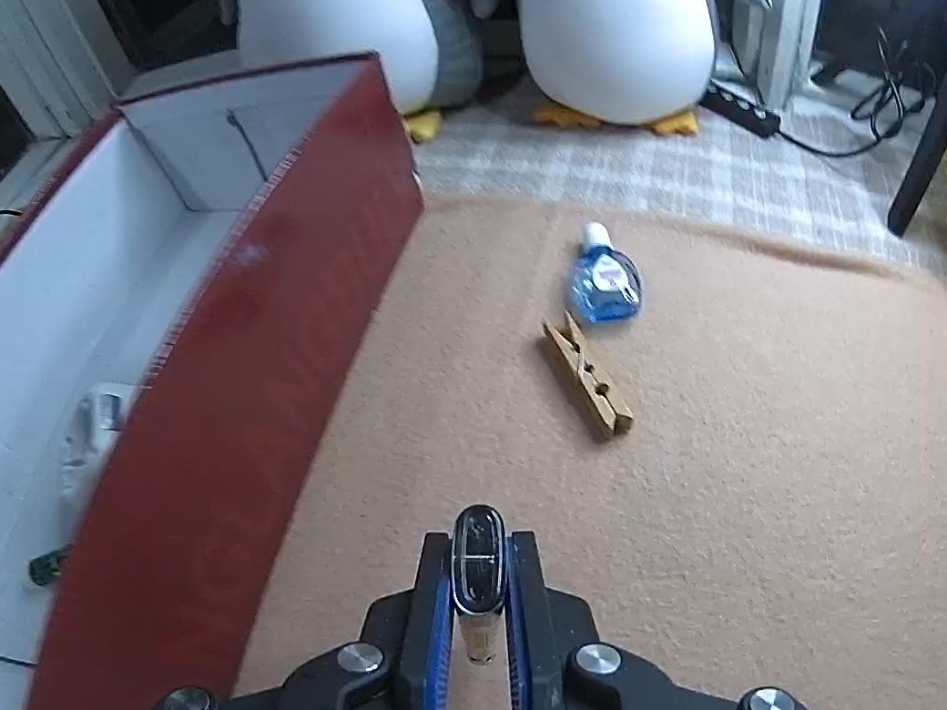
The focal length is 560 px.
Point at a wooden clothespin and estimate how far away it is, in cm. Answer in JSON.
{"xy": [604, 402], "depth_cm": 21.9}
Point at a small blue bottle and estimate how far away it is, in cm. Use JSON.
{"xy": [604, 279], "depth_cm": 24.1}
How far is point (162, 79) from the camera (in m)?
0.482
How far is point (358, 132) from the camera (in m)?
0.218
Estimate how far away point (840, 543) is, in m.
0.185
